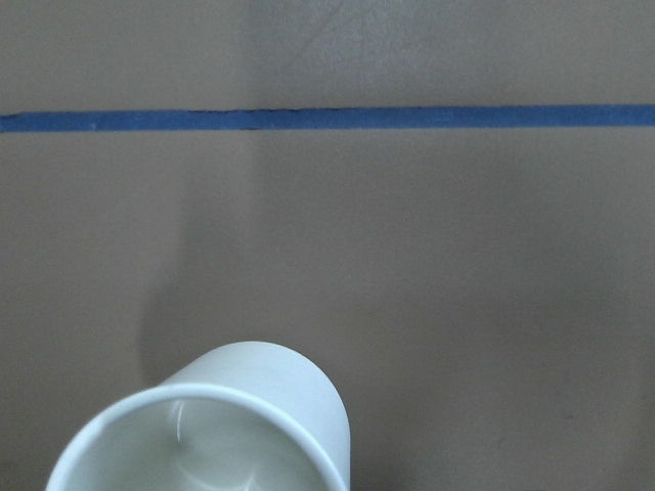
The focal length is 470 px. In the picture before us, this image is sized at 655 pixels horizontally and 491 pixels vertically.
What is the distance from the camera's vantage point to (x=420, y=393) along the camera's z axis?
0.222 m

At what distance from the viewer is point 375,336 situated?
0.730 ft

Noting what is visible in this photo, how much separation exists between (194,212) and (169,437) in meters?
0.104

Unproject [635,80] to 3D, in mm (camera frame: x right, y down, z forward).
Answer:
(139, -74, 214)

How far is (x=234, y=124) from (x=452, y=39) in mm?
109

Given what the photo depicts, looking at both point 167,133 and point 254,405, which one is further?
point 167,133

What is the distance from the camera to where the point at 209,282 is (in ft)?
0.744

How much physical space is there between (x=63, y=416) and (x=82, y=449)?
0.098 metres

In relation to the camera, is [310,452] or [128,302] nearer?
[310,452]

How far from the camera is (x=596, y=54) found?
21.5 centimetres

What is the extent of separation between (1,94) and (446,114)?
216 millimetres

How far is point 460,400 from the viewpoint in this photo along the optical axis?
22.1cm

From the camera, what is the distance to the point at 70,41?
0.229 metres

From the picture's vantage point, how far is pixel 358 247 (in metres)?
0.222

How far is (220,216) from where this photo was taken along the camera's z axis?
22.6 cm

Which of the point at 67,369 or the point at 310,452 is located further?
the point at 67,369

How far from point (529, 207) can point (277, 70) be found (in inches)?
5.26

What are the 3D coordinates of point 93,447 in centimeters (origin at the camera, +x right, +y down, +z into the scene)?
(-7.7, 6.7, 15.5)

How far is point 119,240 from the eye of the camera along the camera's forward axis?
0.751 feet

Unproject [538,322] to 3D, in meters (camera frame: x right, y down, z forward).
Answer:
(0.097, 0.036, 0.218)

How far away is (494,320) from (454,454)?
66 millimetres
